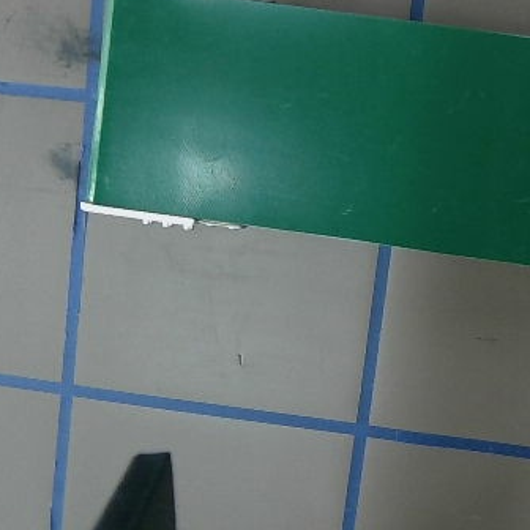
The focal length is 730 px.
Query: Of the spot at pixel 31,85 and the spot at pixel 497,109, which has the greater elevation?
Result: The spot at pixel 497,109.
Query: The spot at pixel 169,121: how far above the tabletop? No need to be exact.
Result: 70 mm.
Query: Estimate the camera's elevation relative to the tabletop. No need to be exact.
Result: 558 mm.
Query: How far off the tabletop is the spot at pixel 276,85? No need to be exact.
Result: 70 mm.
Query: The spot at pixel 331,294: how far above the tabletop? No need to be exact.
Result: 0 mm.
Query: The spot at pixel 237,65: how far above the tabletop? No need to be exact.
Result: 70 mm.
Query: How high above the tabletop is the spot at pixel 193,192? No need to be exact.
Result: 70 mm.
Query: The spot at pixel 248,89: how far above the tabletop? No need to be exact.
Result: 70 mm.
